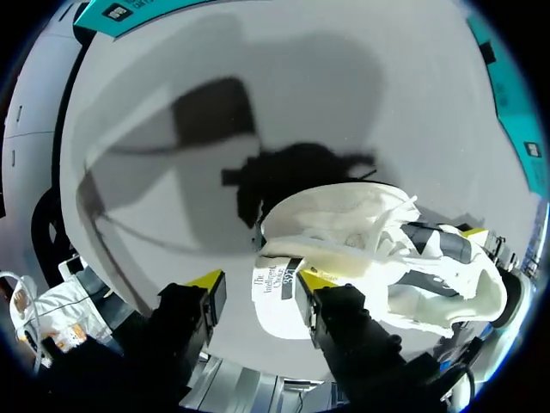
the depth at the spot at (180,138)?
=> Somewhere near 7.0in.
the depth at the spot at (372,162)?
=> Somewhere near 5.8in.
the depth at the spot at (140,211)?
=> Somewhere near 8.4in.
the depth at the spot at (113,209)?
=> Somewhere near 9.0in.
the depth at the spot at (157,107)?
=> Somewhere near 6.8in.
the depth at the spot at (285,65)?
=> Somewhere near 5.5in.
